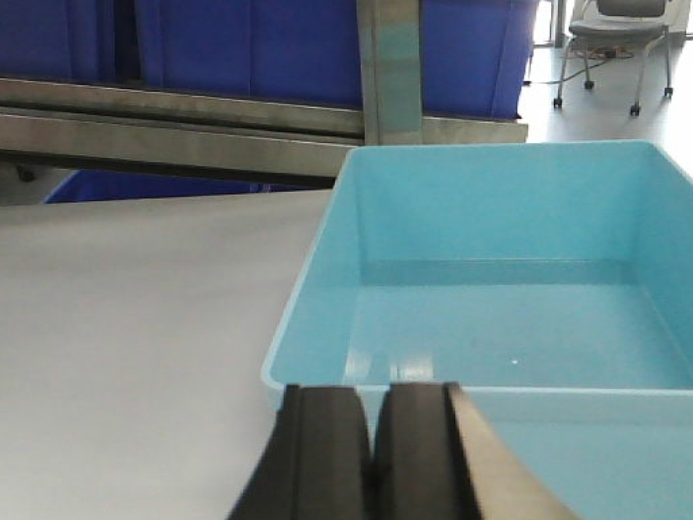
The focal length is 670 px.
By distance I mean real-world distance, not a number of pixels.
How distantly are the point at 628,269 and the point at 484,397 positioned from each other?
332 mm

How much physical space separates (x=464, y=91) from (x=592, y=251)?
0.276 metres

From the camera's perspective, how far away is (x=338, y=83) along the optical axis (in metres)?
0.737

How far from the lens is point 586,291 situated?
1.706 ft

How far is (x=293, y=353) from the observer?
32.5 cm

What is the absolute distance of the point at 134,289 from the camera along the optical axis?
1.859 feet

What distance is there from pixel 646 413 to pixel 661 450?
0.069 feet

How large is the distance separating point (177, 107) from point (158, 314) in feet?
0.979

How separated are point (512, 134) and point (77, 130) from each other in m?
0.478

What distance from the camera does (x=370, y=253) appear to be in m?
0.591

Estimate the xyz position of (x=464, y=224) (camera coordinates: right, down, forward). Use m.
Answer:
(0.101, -0.030, 0.572)

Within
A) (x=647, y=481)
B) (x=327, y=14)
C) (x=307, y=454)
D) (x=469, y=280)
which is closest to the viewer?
(x=307, y=454)

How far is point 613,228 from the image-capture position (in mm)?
554

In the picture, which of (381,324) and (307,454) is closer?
(307,454)

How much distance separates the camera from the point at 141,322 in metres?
0.522

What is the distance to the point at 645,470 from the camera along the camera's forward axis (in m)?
0.277

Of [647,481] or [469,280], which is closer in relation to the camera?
[647,481]

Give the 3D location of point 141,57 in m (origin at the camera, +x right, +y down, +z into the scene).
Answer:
(-0.231, -0.230, 0.767)

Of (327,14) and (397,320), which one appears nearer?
(397,320)

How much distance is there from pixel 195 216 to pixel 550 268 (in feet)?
1.183

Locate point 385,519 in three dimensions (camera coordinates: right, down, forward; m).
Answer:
(0.005, 0.031, 0.081)

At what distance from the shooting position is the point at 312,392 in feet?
0.344

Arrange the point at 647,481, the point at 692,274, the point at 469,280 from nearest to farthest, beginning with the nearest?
the point at 647,481 < the point at 692,274 < the point at 469,280
